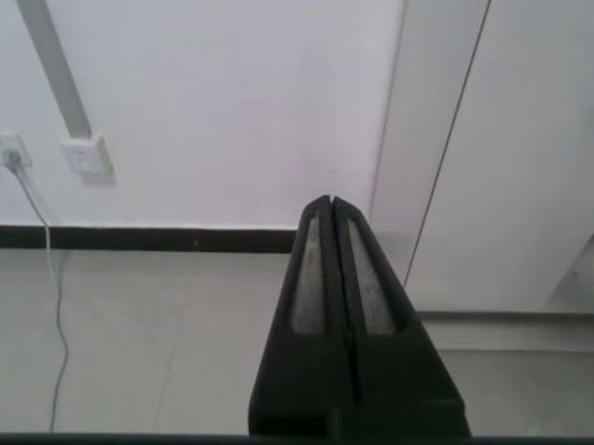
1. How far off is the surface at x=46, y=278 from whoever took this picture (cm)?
94.4 cm
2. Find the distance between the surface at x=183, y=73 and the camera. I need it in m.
0.740 m
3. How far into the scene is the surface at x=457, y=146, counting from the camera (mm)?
514 mm
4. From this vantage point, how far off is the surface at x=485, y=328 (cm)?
86.4 cm
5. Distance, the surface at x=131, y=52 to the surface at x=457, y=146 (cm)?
57.5 cm
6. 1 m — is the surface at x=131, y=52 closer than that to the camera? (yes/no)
yes
